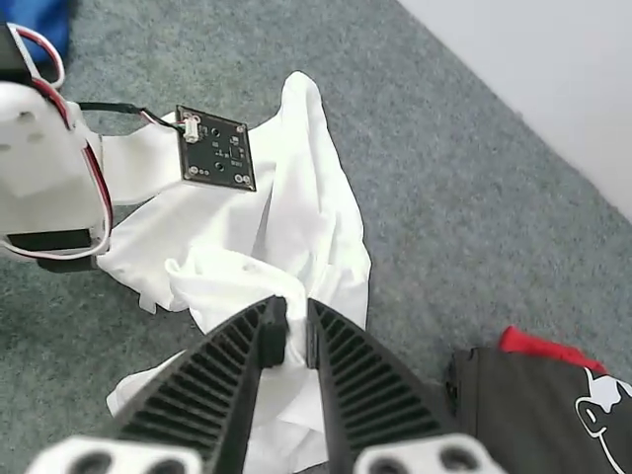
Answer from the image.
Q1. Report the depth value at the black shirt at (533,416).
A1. Close to 325mm.

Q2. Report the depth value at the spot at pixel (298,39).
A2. Close to 434mm.

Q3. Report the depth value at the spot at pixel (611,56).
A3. Close to 402mm.

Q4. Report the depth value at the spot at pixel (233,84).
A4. Close to 397mm.

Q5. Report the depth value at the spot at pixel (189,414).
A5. Close to 86mm.

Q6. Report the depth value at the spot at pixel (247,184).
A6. Close to 217mm.

